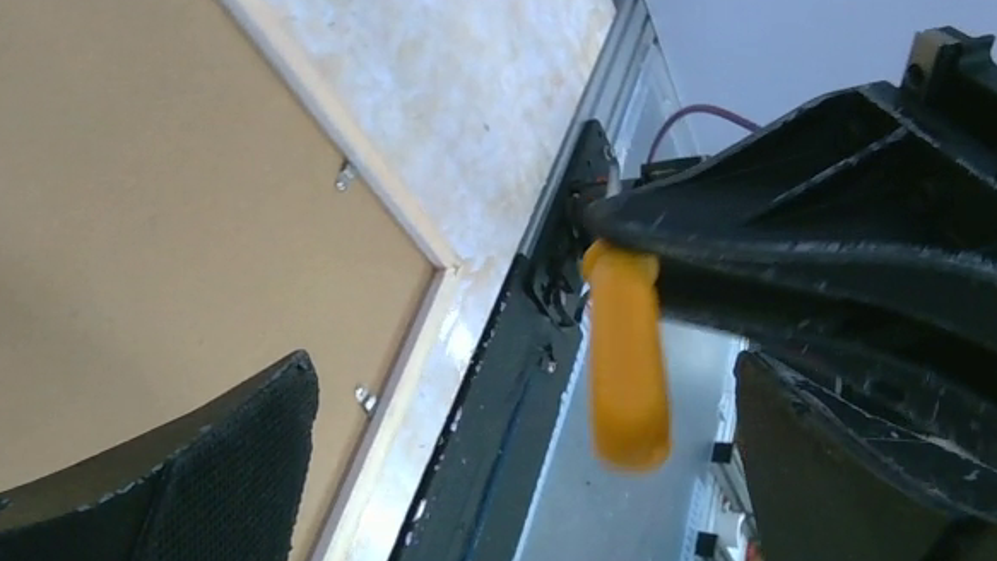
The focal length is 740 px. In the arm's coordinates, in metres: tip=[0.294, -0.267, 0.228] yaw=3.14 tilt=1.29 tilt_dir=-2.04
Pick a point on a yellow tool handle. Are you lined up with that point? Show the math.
Yellow tool handle: at (628, 365)
Spot straight below the gripper: (33, 379)
Gap right in the image ≈ 0.010 m
Gap up in the image ≈ 0.001 m
Image right, in the arm's axes = (cos(yaw), sin(yaw)) = (cos(3.14), sin(3.14)) = (-1.000, 0.002)
Image up, in the arm's axes = (-sin(yaw), cos(yaw)) = (-0.002, -1.000)
Move = gap right × image right + gap up × image up = 0.010 × (-1.000, 0.002) + 0.001 × (-0.002, -1.000) = (-0.010, -0.001) m
Goal = tip + move = (0.294, -0.267) + (-0.010, -0.001) = (0.284, -0.268) m
Distance to move = √((-0.010)² + (-0.001)²) = 0.010 m
Lined up (within 0.02 m)? 0.010 < 0.02, so yes
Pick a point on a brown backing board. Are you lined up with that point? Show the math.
Brown backing board: at (79, 236)
Spot straight below the gripper: (33, 379)
Gap right in the image ≈ 0.010 m
Gap up in the image ≈ 0.053 m
Image right, in the arm's axes = (cos(yaw), sin(yaw)) = (cos(3.14), sin(3.14)) = (-1.000, 0.002)
Image up, in the arm's axes = (-sin(yaw), cos(yaw)) = (-0.002, -1.000)
Move = gap right × image right + gap up × image up = 0.010 × (-1.000, 0.002) + 0.053 × (-0.002, -1.000) = (-0.010, -0.053) m
Goal = tip + move = (0.294, -0.267) + (-0.010, -0.053) = (0.284, -0.320) m
Distance to move = √((-0.010)² + (-0.053)²) = 0.054 m
Lined up (within 0.02 m)? 0.054 ≥ 0.02, so no
